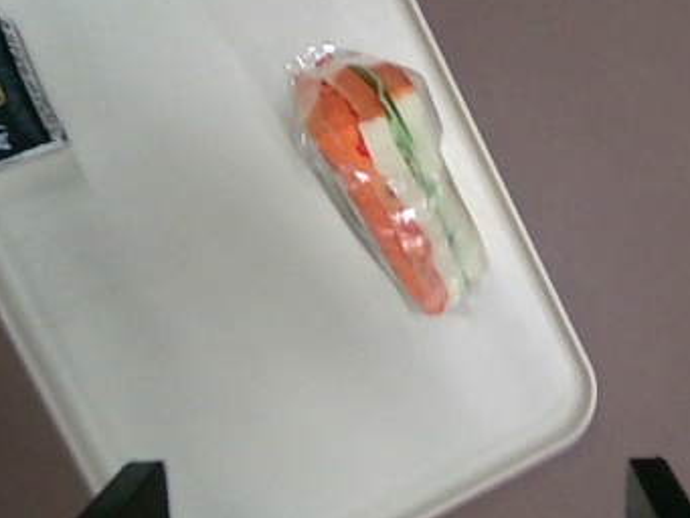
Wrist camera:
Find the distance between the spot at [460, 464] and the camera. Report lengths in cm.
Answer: approx. 44.4 centimeters
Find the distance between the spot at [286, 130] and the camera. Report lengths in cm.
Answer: approx. 43.1 centimeters
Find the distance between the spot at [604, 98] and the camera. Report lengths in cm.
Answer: approx. 42.7 centimeters
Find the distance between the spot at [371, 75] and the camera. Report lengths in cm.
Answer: approx. 34.0 centimeters
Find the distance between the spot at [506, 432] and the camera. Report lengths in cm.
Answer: approx. 44.2 centimeters
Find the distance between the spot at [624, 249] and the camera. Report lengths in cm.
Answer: approx. 43.4 centimeters
